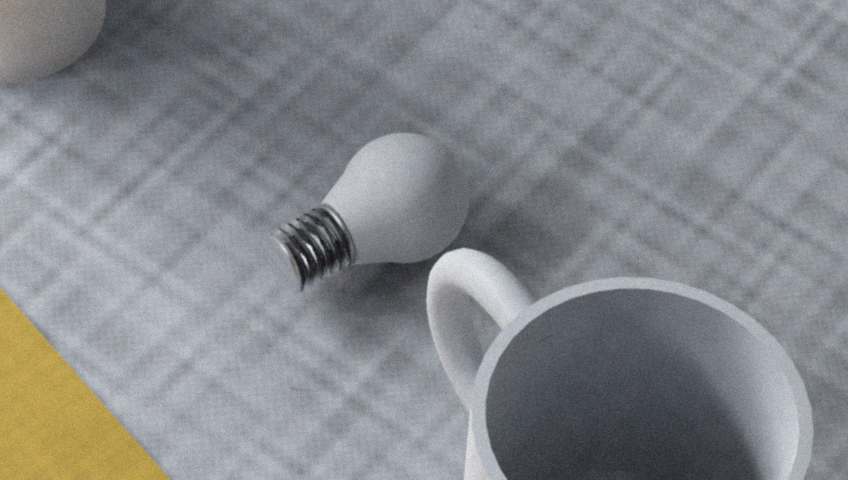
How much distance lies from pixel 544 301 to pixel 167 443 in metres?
0.116

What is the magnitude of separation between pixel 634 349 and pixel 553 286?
8.0cm

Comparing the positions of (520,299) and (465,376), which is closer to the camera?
(520,299)

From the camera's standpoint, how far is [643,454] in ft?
2.073

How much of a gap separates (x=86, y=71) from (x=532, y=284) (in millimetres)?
134

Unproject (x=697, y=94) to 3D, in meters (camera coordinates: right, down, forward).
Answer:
(0.073, -0.039, 0.715)

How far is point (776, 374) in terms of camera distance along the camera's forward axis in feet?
1.878

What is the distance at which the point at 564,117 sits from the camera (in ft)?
2.324

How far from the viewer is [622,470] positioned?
63.9 centimetres

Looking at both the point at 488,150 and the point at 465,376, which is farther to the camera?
the point at 488,150

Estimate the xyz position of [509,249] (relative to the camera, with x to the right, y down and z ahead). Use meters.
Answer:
(0.022, 0.002, 0.682)

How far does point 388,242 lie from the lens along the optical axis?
65.8cm

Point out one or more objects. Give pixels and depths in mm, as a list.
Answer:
- mug (616, 380): 608 mm

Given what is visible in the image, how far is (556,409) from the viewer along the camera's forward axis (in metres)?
0.613

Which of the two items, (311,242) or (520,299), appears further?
(311,242)

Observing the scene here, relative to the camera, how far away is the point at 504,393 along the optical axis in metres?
0.586

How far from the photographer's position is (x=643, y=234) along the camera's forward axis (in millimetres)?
686

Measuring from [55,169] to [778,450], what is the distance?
0.700 feet
